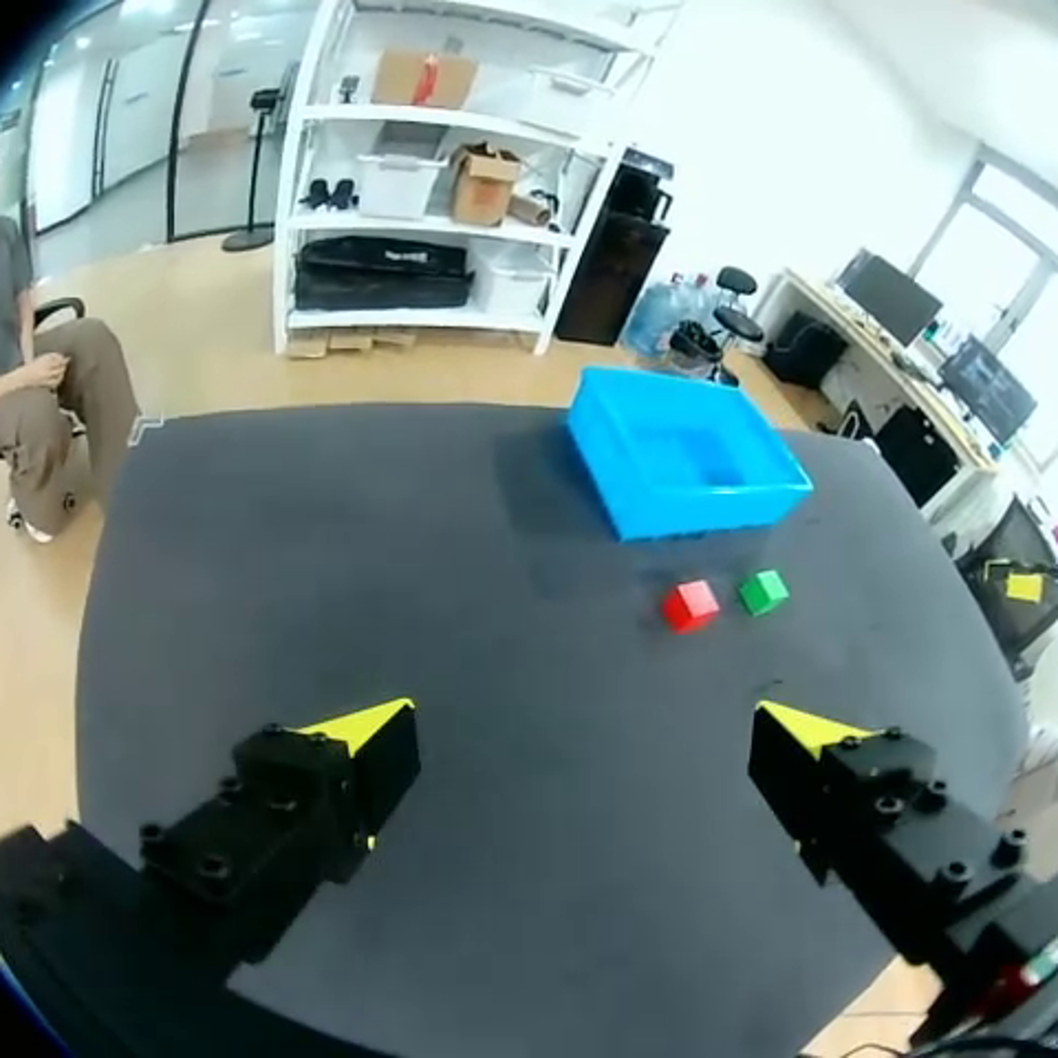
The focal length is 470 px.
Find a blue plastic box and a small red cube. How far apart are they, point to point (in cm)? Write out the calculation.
Blue plastic box: pixel (682, 452), depth ~ 51.7 cm
Small red cube: pixel (691, 605), depth ~ 35.6 cm
Gap across the image ~ 15.3 cm
Depth gap = 51.7 - 35.6 = 16.1 cm
Distance = sqrt(gap across the image**2 + depth gap**2) = sqrt(15.3**2 + 16.1**2) = 22.2 cm
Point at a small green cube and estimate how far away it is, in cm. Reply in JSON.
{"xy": [765, 594], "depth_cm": 39.5}
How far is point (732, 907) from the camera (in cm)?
23.8
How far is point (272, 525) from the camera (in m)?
0.29
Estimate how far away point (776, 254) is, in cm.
213.6
